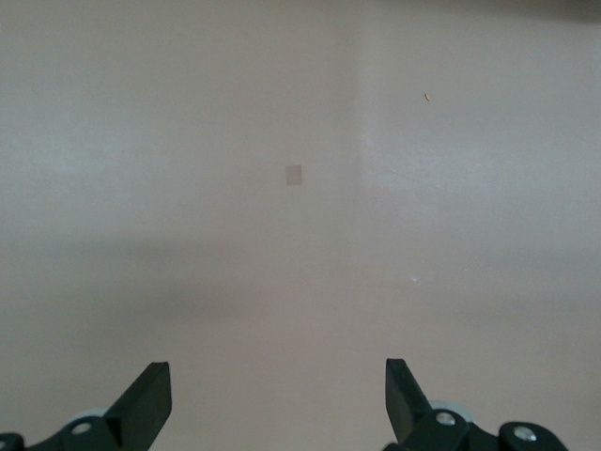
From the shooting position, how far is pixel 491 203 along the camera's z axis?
1.828ft

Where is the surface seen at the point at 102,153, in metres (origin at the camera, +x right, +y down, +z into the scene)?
(-0.296, -0.112, 0.533)

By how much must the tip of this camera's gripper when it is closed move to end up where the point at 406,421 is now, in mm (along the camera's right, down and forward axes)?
(44, 1, -44)

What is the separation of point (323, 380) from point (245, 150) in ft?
1.24

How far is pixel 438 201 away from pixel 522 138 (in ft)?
0.52

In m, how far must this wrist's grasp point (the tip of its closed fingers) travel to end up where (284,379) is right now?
0.45

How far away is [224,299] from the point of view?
56.0 cm

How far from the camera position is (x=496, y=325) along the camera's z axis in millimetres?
577

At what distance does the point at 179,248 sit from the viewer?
1.806 feet

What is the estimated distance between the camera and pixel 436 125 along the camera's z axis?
1.782 ft

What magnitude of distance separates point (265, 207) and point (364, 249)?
165 millimetres

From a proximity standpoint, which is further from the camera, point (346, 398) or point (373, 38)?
point (346, 398)

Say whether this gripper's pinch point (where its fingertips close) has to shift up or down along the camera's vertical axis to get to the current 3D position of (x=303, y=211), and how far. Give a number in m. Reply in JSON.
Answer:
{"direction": "up", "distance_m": 0.089}

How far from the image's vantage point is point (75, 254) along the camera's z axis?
1.793ft

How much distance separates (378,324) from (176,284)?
32.1 centimetres

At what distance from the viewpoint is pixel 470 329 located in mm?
576

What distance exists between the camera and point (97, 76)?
522mm

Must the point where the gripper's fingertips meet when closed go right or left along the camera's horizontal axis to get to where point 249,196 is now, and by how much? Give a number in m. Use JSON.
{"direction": "left", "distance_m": 0.071}

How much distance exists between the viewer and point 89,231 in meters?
0.54

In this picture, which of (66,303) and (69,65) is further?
(66,303)

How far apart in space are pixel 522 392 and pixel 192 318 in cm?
54.6

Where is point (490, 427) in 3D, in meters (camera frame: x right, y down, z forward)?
(0.308, 0.326, 0.593)

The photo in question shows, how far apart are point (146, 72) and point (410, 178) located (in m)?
0.42

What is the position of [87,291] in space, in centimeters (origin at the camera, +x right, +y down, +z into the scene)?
(-33.0, 9.5, 55.3)
